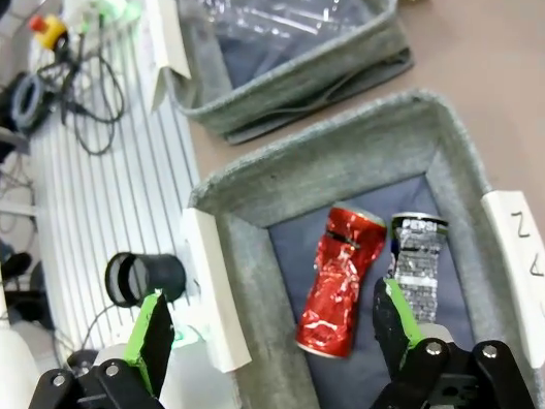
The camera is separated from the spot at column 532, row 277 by 21.9 centimetres.
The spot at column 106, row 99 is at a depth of 67.4 centimetres.
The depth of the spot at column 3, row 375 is 21.8 centimetres.
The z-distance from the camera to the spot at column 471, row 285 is 29.5 centimetres.
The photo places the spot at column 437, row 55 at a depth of 34.3 centimetres.
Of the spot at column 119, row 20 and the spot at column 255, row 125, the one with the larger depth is the spot at column 119, row 20.
